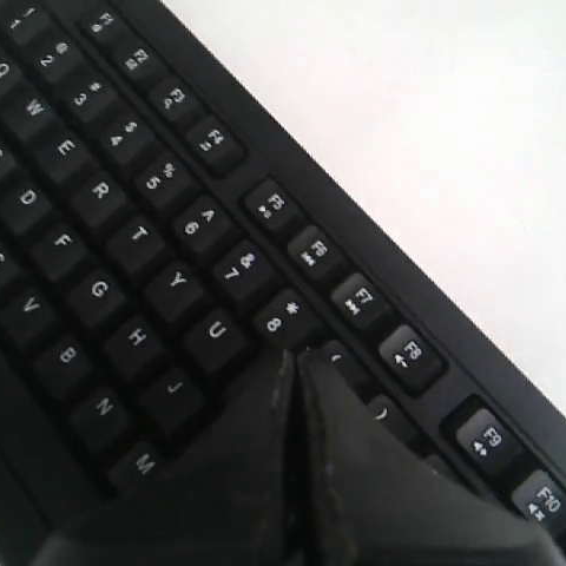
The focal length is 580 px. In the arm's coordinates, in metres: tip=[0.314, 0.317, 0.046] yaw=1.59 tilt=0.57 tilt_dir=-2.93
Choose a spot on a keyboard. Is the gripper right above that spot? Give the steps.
Keyboard: at (126, 235)
Where the gripper would land: (305, 413)
Gap right in the picture ~ -0.054 m
Gap up in the picture ~ 0.050 m
Picture right, in the arm's axes = (cos(yaw), sin(yaw)) = (cos(1.59), sin(1.59)) = (-0.019, 1.000)
Picture up, in the arm's axes = (-sin(yaw), cos(yaw)) = (-1.000, -0.019)
Move = gap right * picture right + gap up * picture up = -0.054 * (-0.019, 1.000) + 0.050 * (-1.000, -0.019) = (-0.049, -0.055) m
Target = tip + move = (0.314, 0.317) + (-0.049, -0.055) = (0.265, 0.262) m
Distance to move = sqrt((-0.049)**2 + (-0.055)**2) = 0.074 m
Lined up (within 0.02 m)? 0.074 >= 0.02, so no
